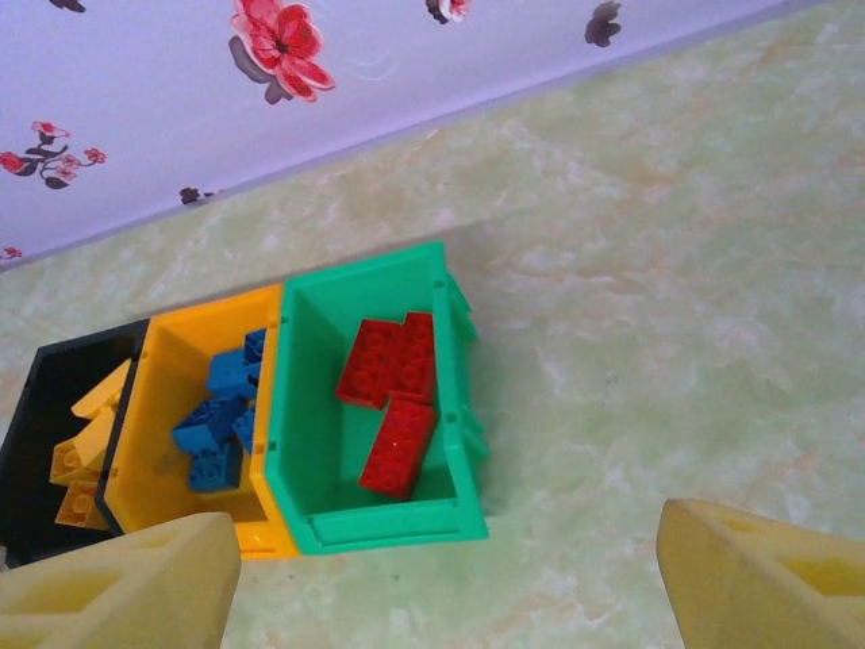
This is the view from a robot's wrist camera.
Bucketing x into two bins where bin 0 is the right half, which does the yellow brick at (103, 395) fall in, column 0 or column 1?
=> column 1
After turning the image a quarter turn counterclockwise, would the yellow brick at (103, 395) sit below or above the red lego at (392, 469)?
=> below
